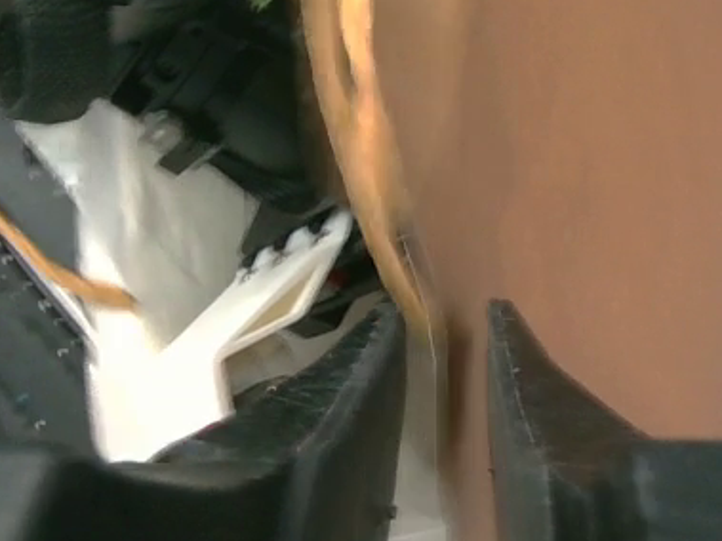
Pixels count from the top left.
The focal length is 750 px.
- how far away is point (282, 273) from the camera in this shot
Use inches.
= 7.8
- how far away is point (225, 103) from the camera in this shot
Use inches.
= 7.8
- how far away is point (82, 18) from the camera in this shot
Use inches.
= 5.3
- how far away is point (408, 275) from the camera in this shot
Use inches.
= 6.0
